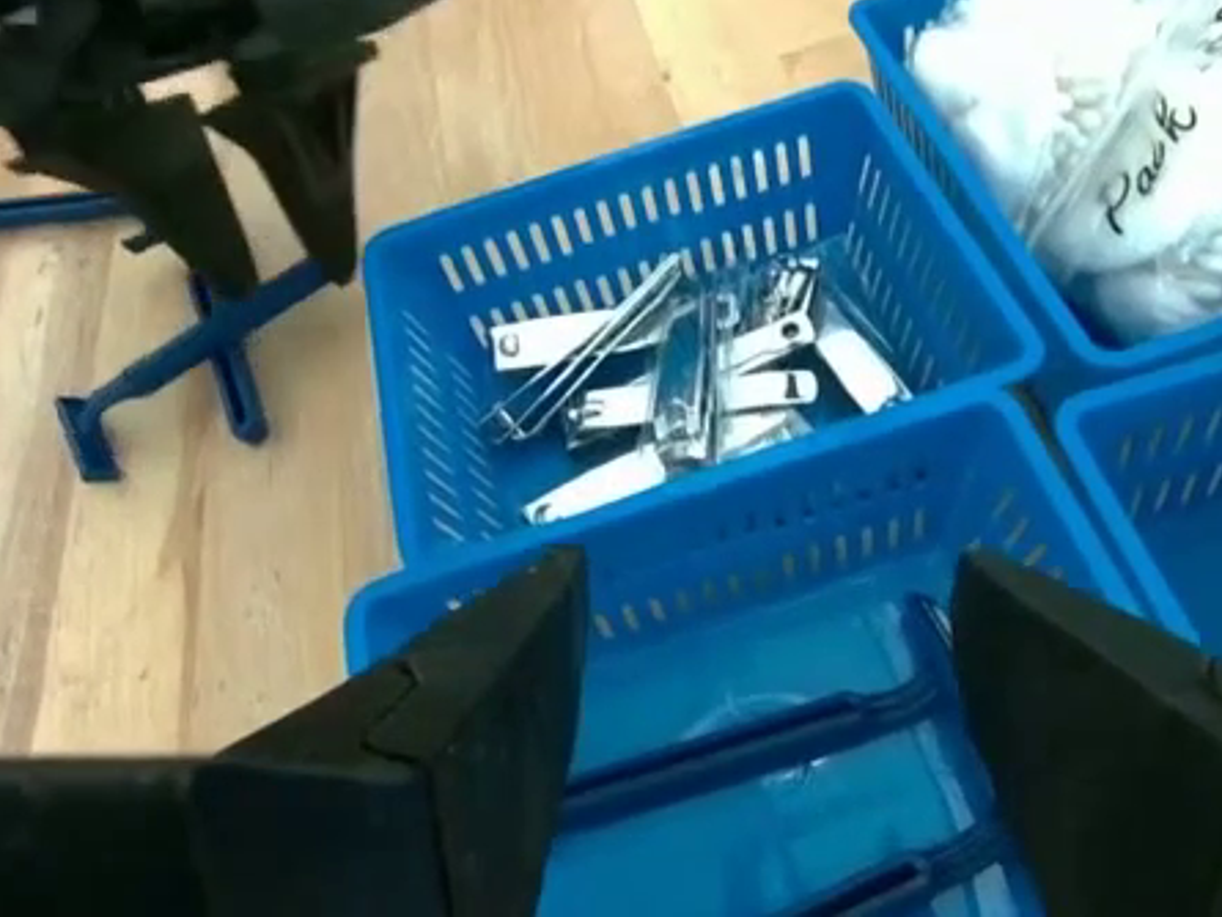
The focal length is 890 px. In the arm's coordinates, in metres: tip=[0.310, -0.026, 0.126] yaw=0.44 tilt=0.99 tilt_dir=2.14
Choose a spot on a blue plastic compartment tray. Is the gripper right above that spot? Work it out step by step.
Blue plastic compartment tray: at (762, 575)
Going straight down, the gripper lands at: (819, 805)
Gap right in the image ≈ -0.009 m
Gap up in the image ≈ 0.049 m
Image right, in the arm's axes = (cos(yaw), sin(yaw)) = (cos(0.44), sin(0.44)) = (0.905, 0.426)
Image up, in the arm's axes = (-sin(yaw), cos(yaw)) = (-0.426, 0.905)
Move = gap right × image right + gap up × image up = -0.009 × (0.905, 0.426) + 0.049 × (-0.426, 0.905) = (-0.029, 0.041) m
New position = tip + move = (0.310, -0.026) + (-0.029, 0.041) = (0.281, 0.015) m
Length of the move = √((-0.029)² + 0.041²) = 0.050 m
Lined up (within 0.02 m)? 0.050 ≥ 0.02, so no
